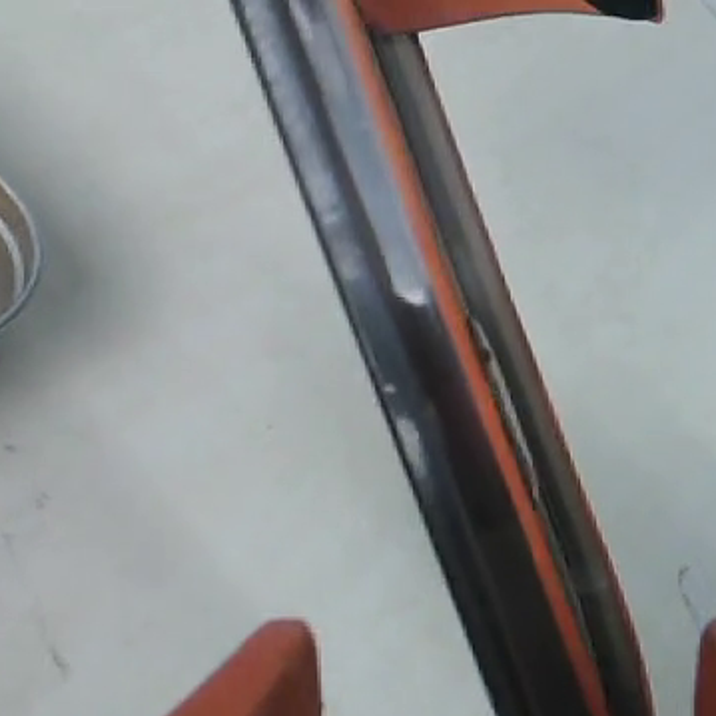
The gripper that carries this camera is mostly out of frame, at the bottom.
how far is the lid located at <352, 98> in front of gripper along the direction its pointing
1.6 centimeters

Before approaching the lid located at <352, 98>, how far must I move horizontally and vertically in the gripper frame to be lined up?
Left by 1.8 centimeters; up by 6.8 centimeters

